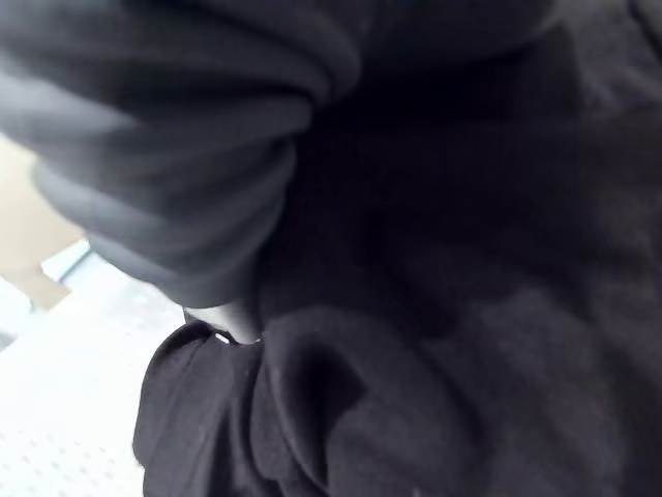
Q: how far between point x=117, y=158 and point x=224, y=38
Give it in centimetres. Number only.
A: 3.5
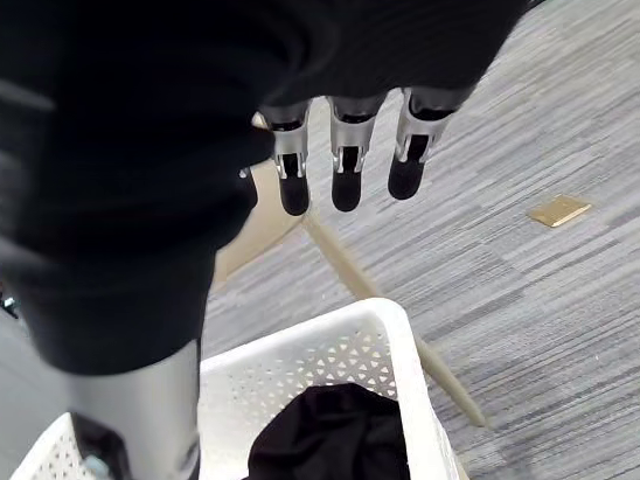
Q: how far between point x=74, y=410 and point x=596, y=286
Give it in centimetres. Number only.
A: 86.0
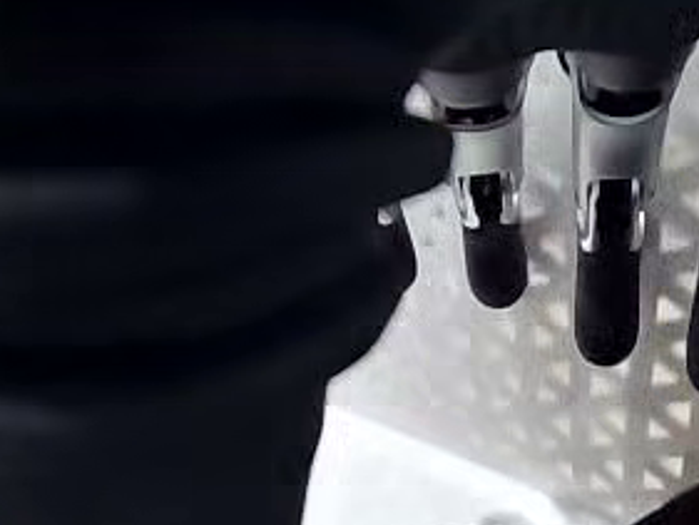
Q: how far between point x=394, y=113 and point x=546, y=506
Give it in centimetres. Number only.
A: 22.7
